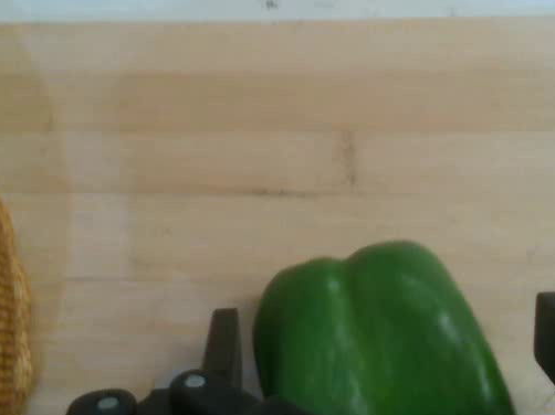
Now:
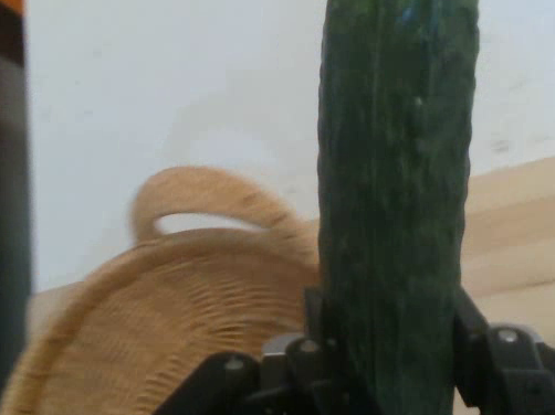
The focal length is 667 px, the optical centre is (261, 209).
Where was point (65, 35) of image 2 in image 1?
out of view
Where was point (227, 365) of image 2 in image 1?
moved
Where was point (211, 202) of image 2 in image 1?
out of view
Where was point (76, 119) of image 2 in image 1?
out of view
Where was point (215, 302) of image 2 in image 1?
out of view
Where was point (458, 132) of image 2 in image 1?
moved
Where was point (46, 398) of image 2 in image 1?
out of view
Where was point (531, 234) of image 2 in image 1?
[267, 124]
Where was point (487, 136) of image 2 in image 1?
out of view
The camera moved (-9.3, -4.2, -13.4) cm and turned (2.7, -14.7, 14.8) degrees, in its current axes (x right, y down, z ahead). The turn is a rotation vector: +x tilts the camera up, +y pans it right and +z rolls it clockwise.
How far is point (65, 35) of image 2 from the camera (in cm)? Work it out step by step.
Same point in image 1: out of view, so can't triangulate
Depth by eye ≈ 55.6 cm
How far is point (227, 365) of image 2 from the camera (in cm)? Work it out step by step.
Same point in image 1: it moved, so can't triangulate
Depth by eye ≈ 13.2 cm
